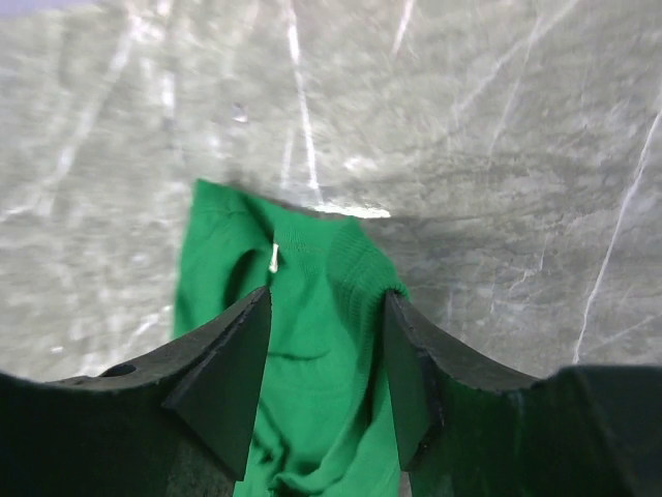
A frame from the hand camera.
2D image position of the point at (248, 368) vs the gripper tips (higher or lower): lower
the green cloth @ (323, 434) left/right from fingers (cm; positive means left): 0.5
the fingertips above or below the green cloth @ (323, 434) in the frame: above
